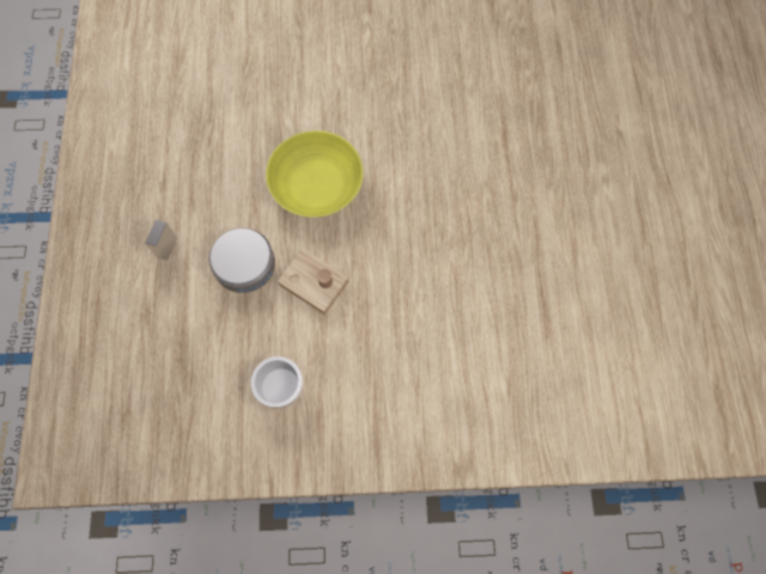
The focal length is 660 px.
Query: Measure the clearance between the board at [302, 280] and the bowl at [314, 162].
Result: About 4.3 centimetres.
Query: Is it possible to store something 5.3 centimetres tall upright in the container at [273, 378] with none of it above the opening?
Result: No.
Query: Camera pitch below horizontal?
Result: About 71°.
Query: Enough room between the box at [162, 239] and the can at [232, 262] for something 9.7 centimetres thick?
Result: No.
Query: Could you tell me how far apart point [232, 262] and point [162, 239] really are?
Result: About 9.8 centimetres.
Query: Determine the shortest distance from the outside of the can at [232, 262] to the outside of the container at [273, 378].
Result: About 10.6 centimetres.
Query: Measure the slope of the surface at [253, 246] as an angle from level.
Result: About 0°.
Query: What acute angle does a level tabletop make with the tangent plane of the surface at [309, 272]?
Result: About 0°.
